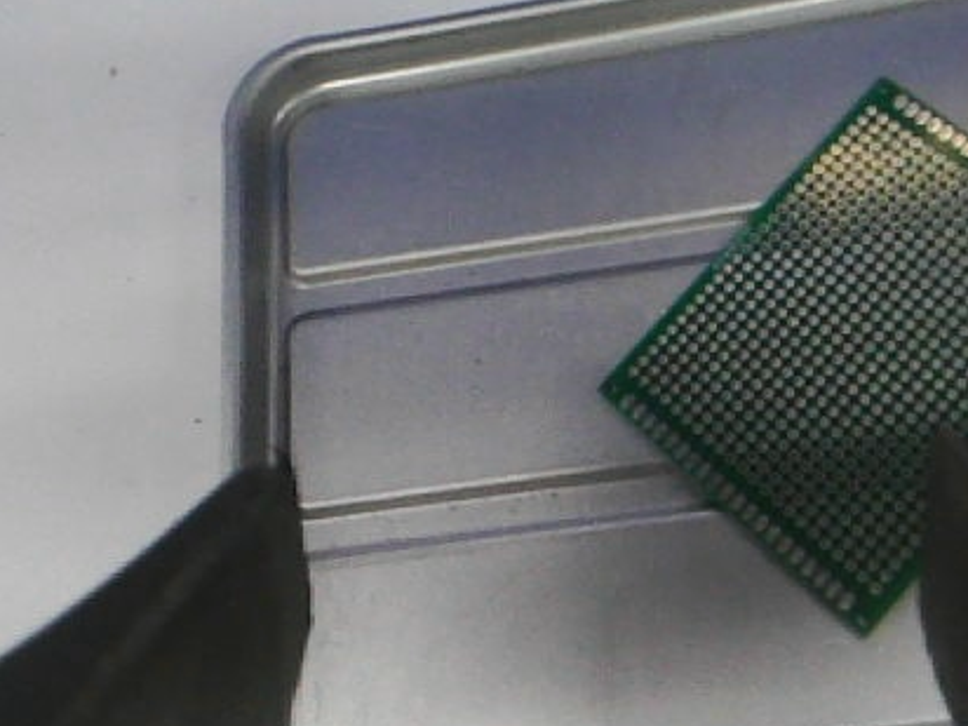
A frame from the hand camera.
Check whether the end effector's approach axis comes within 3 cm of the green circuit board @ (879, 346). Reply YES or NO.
NO
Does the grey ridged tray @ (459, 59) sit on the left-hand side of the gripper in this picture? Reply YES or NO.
YES
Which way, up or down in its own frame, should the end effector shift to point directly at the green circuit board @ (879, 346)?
down
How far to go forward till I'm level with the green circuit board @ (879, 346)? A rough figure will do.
about 9 cm
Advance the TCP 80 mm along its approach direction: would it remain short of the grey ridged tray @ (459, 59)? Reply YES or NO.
YES
